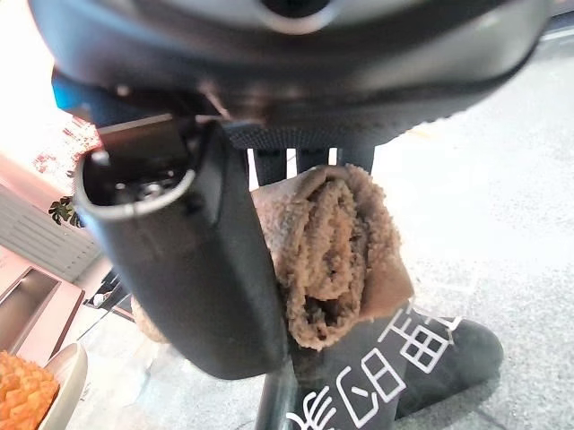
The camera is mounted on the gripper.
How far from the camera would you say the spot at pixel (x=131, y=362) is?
approximately 115.3 centimeters
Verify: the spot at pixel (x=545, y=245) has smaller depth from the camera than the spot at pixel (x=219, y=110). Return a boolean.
false
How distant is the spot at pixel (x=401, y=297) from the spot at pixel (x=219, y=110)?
approximately 7.5 centimeters
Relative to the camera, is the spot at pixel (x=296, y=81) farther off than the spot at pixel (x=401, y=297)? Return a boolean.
false
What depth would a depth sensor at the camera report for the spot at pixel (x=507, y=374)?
approximately 35.7 centimeters
